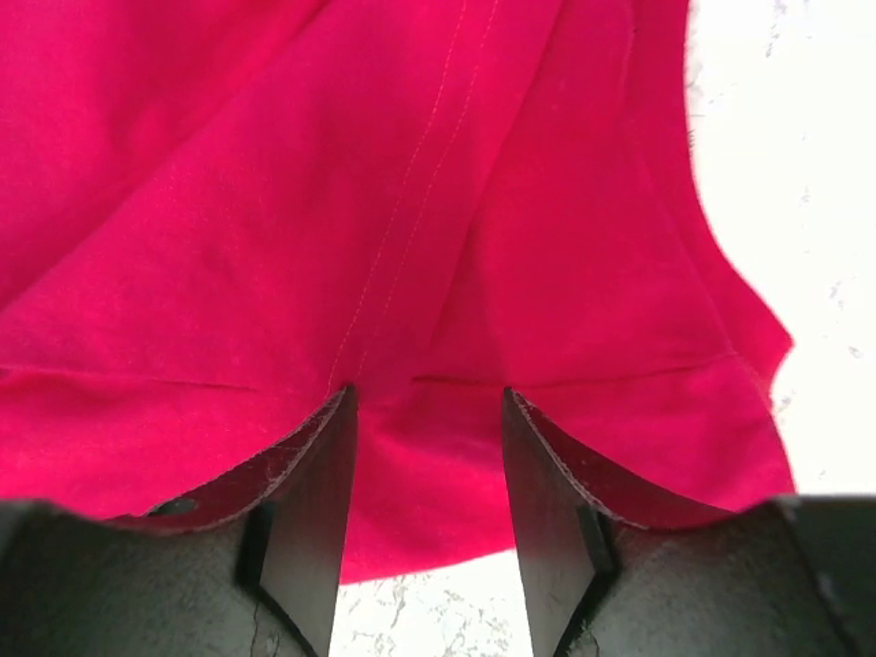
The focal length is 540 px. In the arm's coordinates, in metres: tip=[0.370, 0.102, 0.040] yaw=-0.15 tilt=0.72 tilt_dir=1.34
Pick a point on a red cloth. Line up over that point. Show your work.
Red cloth: pixel (268, 204)
Going straight down, the gripper lands at: (425, 392)
Error right in the picture ≈ -0.044 m
Error up in the picture ≈ 0.055 m
Picture right, in the arm's axes = (cos(yaw), sin(yaw)) = (cos(-0.15), sin(-0.15)) = (0.989, -0.149)
Picture up, in the arm's axes = (-sin(yaw), cos(yaw)) = (0.149, 0.989)
Move = error right · picture right + error up · picture up = -0.044 · (0.989, -0.149) + 0.055 · (0.149, 0.989) = (-0.035, 0.061) m
New position = tip + move = (0.370, 0.102) + (-0.035, 0.061) = (0.335, 0.163) m
Distance to move = √((-0.035)² + 0.061²) = 0.070 m
Lined up before the move (within 0.02 m)? 0.070 ≥ 0.02, so no
